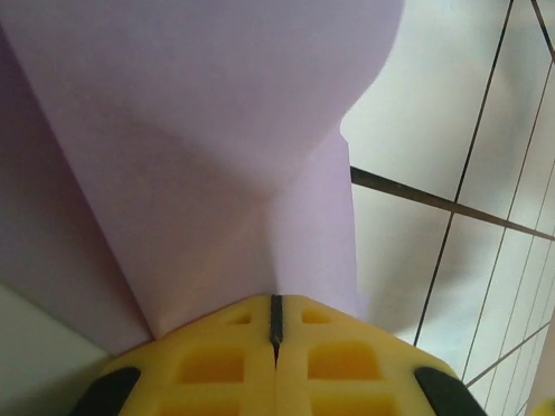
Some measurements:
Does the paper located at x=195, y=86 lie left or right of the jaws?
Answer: Left
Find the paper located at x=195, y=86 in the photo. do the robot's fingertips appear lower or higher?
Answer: Lower
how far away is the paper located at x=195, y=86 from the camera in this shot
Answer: 2.7 in
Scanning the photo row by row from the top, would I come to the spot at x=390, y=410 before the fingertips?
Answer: No
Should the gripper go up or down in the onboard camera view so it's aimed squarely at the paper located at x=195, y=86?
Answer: Up
